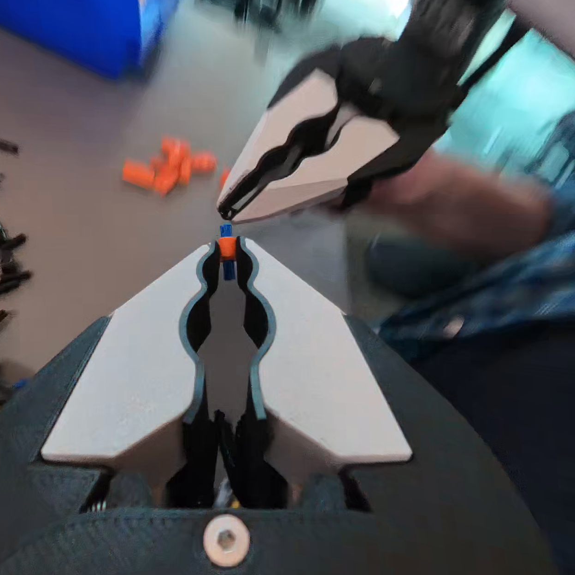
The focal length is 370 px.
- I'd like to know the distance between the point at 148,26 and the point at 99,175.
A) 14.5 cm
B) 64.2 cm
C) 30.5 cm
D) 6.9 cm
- A
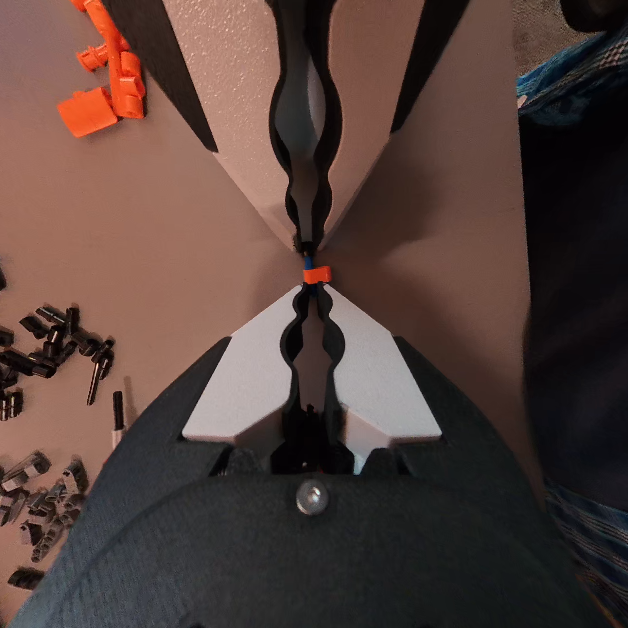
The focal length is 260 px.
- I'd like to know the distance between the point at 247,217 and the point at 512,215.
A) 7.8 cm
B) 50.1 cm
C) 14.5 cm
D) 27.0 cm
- C
